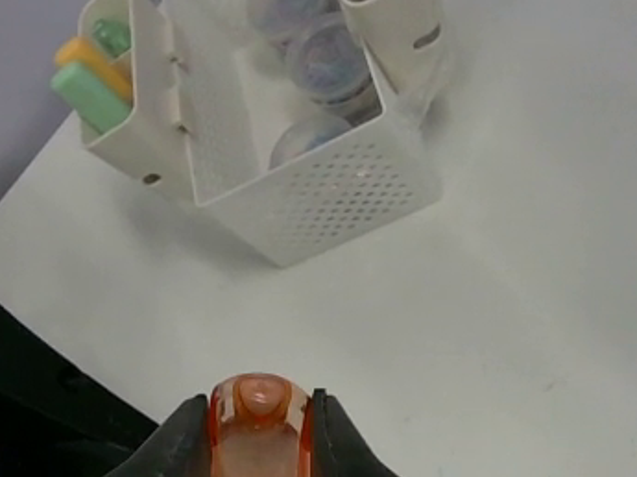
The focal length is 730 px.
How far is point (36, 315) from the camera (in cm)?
60.2
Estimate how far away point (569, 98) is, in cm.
43.3
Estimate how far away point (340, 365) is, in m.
0.455
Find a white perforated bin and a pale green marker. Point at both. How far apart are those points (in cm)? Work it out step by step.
White perforated bin: at (368, 176), depth: about 41.5 cm
Pale green marker: at (102, 110), depth: about 41.4 cm
Offset in the image plane: about 15.6 cm
Depth offset = 41.5 - 41.4 = 0.1 cm
Straight-line distance = sqrt(offset in the image plane^2 + depth offset^2) = sqrt(15.6^2 + 0.1^2) = 15.6 cm
